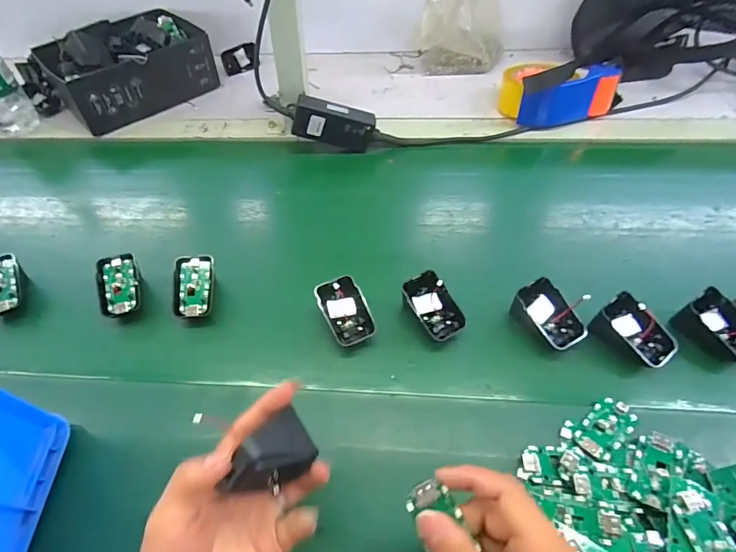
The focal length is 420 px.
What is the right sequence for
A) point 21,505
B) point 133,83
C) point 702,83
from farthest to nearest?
point 702,83 > point 133,83 > point 21,505

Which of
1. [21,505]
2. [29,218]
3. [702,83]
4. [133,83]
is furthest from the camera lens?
[702,83]

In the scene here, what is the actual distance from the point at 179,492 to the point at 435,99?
2.263 feet

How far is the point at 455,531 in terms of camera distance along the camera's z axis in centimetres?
25.3

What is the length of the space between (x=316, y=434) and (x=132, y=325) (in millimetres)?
250

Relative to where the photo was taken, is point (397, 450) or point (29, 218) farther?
point (29, 218)

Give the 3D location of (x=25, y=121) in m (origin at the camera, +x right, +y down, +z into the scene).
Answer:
(-0.579, -0.261, 0.661)

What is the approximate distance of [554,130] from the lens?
675 millimetres

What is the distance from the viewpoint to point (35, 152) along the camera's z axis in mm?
683

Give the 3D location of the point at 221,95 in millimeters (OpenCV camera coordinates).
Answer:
(-264, -324, 734)

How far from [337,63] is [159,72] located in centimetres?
32.9

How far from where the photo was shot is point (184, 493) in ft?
0.74

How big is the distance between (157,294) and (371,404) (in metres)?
0.29

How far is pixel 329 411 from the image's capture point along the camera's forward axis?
378 millimetres

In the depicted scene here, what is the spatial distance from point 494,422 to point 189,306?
1.060 feet

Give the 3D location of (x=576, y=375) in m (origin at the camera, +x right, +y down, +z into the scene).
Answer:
(0.201, 0.098, 0.433)

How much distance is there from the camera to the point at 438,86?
2.477ft

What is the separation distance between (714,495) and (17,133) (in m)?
1.00

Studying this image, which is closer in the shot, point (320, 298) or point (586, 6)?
point (320, 298)

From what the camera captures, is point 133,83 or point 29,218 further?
point 133,83

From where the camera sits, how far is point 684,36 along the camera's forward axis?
2.584 feet

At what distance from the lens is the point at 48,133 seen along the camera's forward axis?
67.4 cm

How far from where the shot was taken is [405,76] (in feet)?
2.53
